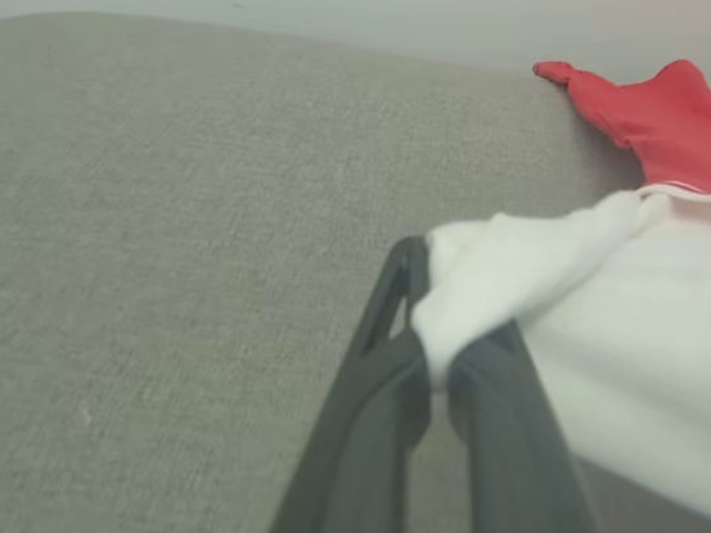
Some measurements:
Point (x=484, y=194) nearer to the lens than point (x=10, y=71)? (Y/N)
Y.
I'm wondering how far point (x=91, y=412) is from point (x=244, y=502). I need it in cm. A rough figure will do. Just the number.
6
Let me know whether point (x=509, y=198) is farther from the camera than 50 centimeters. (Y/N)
N.
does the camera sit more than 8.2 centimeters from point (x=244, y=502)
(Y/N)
Y.
